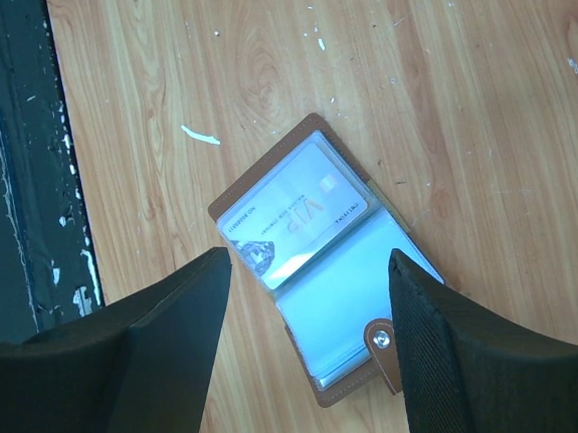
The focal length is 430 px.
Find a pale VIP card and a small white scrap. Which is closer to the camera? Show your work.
Pale VIP card: pixel (300, 210), depth ~ 27.5 cm
Small white scrap: pixel (199, 137), depth ~ 31.0 cm
Compare the depths: 27.5 < 31.0
Closer: pale VIP card
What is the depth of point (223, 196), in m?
0.301
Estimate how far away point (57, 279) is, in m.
0.344
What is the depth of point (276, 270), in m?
0.281
